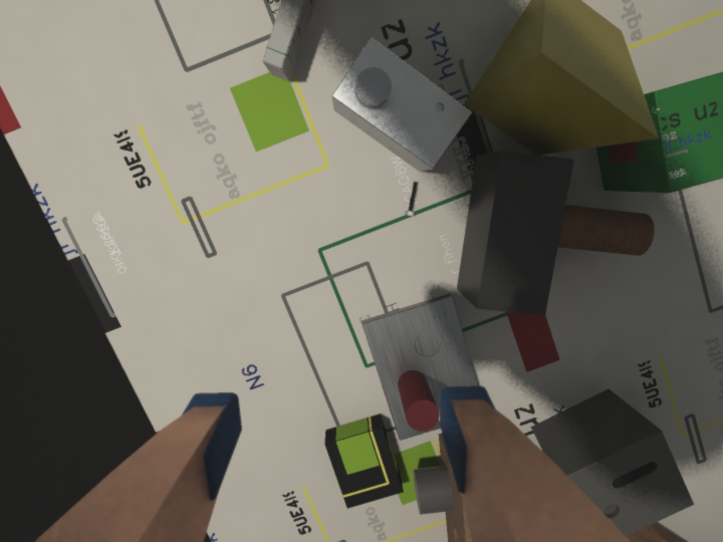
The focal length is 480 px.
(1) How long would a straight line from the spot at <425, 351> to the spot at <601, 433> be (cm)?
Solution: 13.9 cm.
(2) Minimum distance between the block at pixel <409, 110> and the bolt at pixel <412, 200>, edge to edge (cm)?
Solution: 0.8 cm.
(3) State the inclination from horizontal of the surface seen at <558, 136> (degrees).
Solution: 90°.
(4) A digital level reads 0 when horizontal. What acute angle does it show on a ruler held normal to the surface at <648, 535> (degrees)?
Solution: 0°.
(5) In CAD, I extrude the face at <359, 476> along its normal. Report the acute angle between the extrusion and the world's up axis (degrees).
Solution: 0°.
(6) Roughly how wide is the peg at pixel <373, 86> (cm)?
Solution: 2.0 cm.
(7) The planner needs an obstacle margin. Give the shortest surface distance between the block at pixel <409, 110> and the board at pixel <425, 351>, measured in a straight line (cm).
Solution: 9.6 cm.
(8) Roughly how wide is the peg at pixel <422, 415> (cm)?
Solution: 2.3 cm.
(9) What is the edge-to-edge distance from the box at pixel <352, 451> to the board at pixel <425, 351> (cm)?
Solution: 0.8 cm.
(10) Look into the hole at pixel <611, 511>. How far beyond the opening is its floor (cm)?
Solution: 0.4 cm.
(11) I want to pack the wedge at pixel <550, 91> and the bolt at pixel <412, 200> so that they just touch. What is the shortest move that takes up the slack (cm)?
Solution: 6.4 cm.
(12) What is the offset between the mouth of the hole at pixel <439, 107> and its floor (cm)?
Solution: 0.3 cm.
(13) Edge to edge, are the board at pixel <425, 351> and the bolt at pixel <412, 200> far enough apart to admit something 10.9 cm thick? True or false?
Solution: False.
